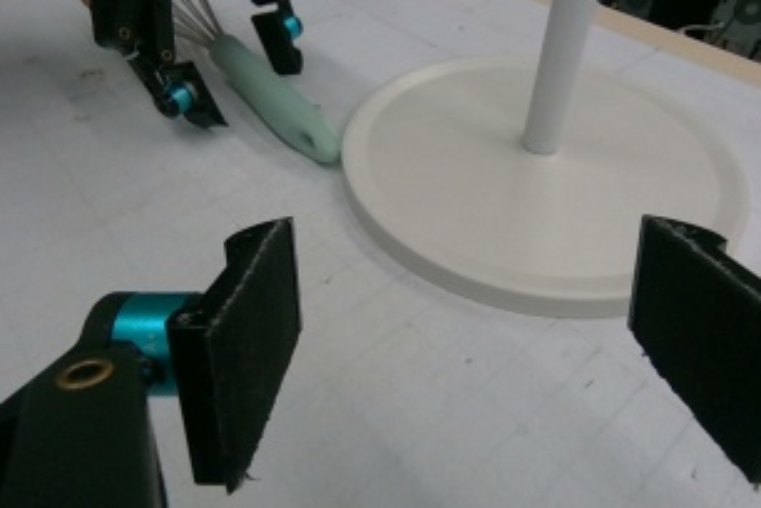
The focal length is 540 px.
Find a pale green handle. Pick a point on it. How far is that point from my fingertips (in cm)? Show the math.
Where the fingertips would meet: pixel (452, 264), depth ≈ 11.2 cm
Pale green handle: pixel (292, 115), depth ≈ 29.3 cm
Ahead = object depth − fingertip depth = 29.3 − 11.2 = 18.1 cm
Right of the fingertips ≈ -7.3 cm
Down from the fingertips ≈ -7.0 cm
Distance = √(ahead² + right² + down²) = √(18.1² + (-7.3)² + (-7.0)²) = 20.7 cm
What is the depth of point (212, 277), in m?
0.23
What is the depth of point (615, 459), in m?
0.18
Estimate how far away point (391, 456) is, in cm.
17.8
